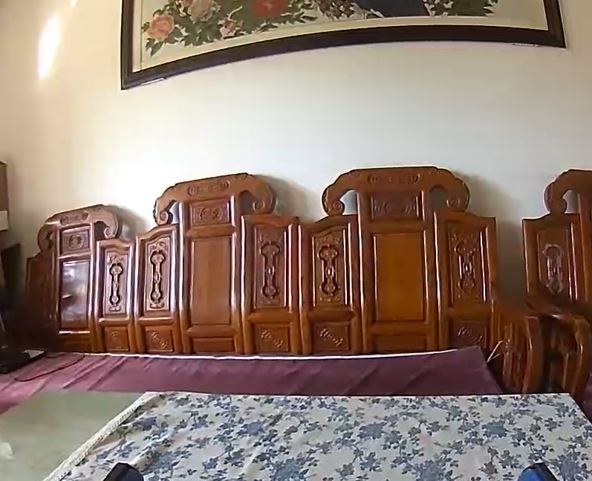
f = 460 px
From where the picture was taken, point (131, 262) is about 1.88 m away.
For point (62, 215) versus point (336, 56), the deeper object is point (62, 215).
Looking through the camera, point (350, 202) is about 1.67 m away.
